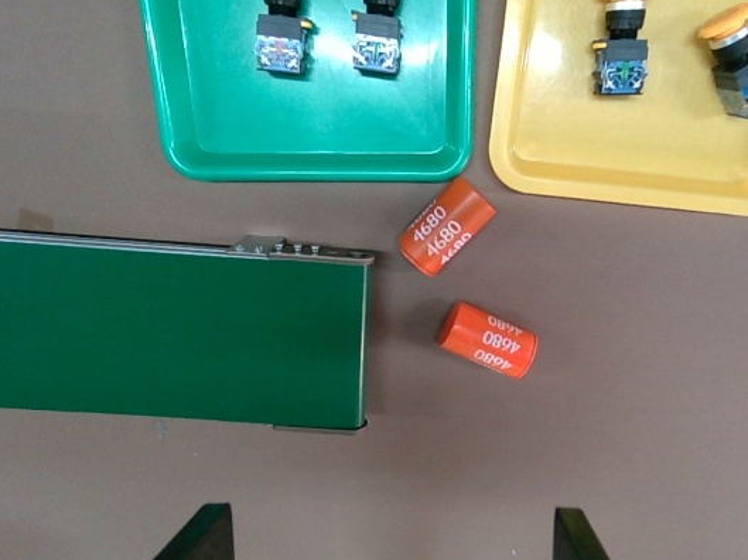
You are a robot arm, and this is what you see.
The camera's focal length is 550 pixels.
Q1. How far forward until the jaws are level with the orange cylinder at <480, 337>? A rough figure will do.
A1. 33 centimeters

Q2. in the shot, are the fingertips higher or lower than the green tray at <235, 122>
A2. lower

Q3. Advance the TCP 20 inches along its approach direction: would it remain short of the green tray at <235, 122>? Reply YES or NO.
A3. NO

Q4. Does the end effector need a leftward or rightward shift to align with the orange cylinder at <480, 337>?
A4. right

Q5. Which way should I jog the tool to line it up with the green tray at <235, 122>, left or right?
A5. left

